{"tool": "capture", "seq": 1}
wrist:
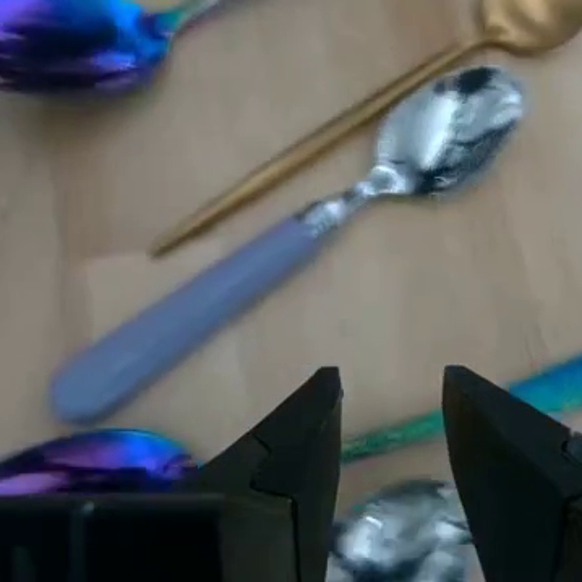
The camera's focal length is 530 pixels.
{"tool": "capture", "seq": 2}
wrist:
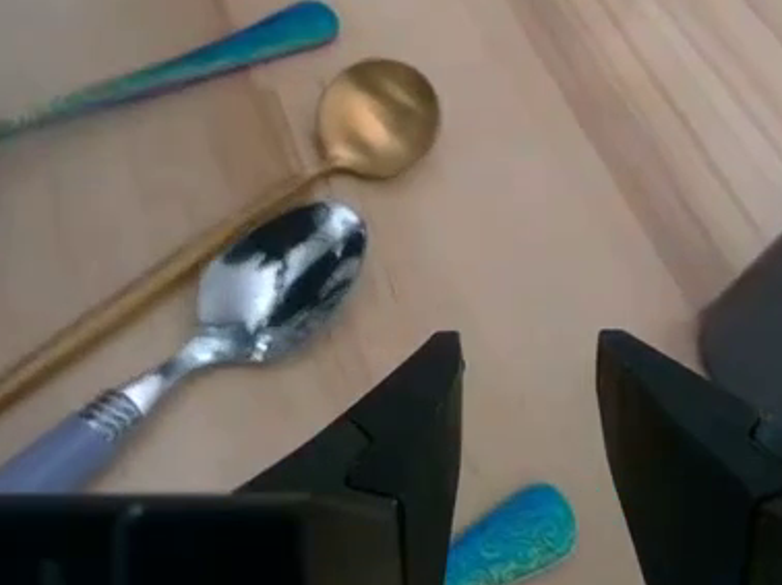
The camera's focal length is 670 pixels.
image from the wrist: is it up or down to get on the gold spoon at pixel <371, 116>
Up
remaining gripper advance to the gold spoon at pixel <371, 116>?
4.7 in
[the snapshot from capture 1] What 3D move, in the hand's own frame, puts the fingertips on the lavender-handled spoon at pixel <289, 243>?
Left by 1.2 in, up by 0.6 in and forward by 2.3 in
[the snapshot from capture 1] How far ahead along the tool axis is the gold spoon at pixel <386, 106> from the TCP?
3.8 in
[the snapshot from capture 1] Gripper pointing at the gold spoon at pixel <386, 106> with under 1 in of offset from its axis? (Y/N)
N
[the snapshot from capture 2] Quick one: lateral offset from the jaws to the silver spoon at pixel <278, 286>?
Left by 2.5 in
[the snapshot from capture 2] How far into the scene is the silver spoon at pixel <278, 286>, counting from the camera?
7.1 in
